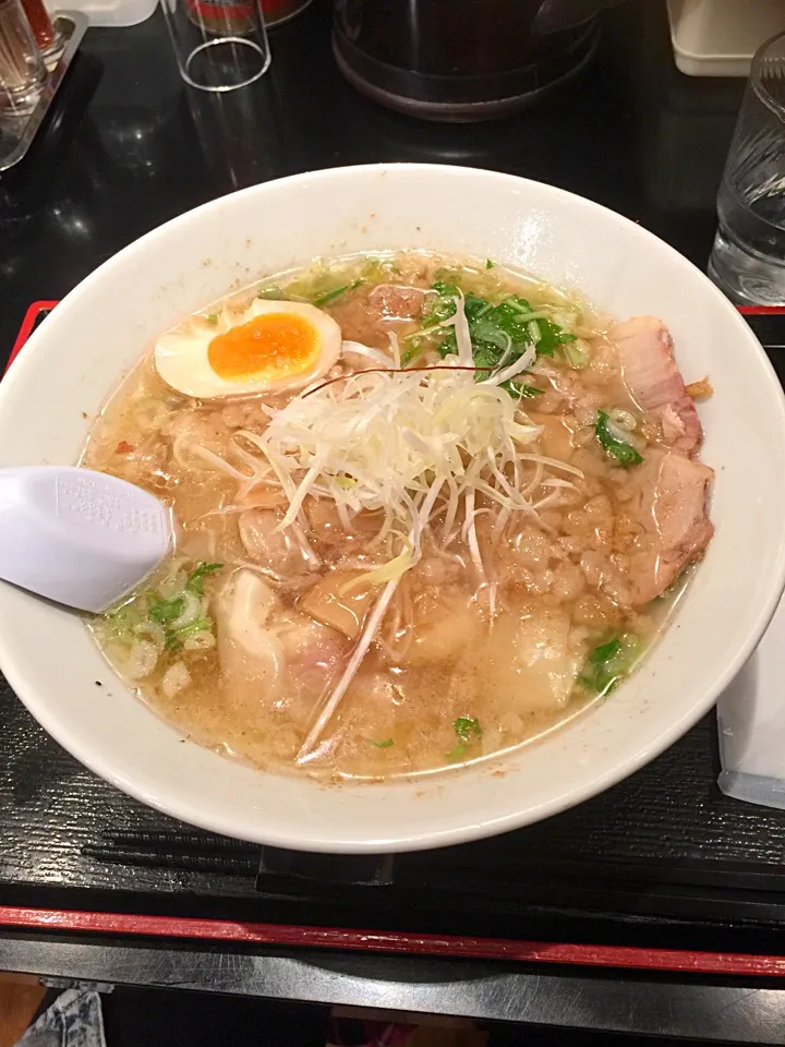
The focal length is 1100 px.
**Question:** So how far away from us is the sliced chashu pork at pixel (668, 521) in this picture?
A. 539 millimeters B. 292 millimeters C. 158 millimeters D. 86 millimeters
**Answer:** B

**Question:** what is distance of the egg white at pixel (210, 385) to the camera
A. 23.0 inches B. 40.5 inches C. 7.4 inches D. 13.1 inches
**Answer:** D

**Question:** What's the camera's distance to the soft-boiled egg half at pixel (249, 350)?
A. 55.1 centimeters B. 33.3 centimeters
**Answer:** B

